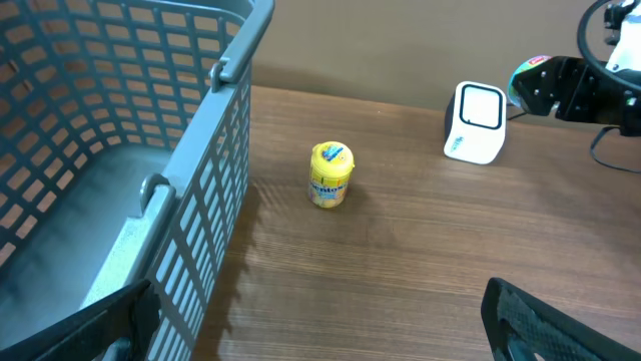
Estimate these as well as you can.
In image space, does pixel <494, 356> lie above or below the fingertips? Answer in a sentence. In the picture, pixel <494, 356> is below the fingertips.
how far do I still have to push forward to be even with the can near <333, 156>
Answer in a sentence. Depth-wise, along the approach, the can near <333, 156> lies in front of the fingers by 32.7 cm.
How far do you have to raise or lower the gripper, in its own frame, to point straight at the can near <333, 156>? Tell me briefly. Move 8.7 cm down.
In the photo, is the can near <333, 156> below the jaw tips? No.
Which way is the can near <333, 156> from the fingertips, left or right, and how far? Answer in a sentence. The TCP must translate sideways to align with the can near <333, 156>, by 1.6 cm to the right.
